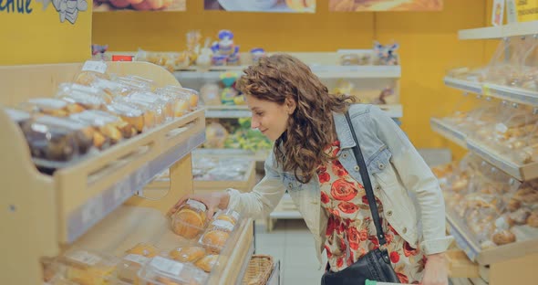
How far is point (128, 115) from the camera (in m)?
1.804
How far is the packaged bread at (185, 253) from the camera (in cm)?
217.6
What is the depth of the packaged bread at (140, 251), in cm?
215.0
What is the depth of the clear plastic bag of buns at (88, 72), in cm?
230.3
